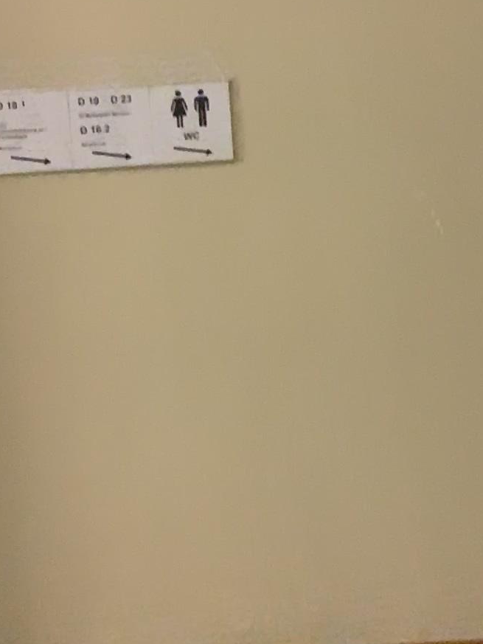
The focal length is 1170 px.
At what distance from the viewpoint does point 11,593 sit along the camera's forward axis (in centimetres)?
320

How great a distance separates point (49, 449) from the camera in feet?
10.3

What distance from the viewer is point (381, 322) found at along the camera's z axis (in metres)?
3.07

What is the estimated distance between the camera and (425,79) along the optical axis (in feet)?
9.82

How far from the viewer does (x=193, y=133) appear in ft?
9.94

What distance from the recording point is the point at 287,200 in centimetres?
305

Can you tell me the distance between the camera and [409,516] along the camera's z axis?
10.3 ft

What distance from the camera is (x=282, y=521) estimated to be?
10.3ft

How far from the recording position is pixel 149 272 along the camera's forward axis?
3.08m

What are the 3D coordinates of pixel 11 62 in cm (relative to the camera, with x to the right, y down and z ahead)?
(-60, -67, 304)

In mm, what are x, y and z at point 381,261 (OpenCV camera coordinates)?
(366, -157, 3052)
